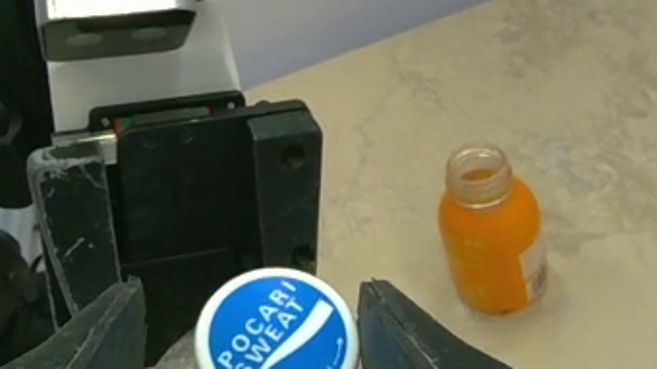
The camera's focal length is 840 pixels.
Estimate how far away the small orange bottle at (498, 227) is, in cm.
50.9
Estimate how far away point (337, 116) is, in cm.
76.0
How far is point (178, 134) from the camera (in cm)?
25.4
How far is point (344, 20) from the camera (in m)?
0.84
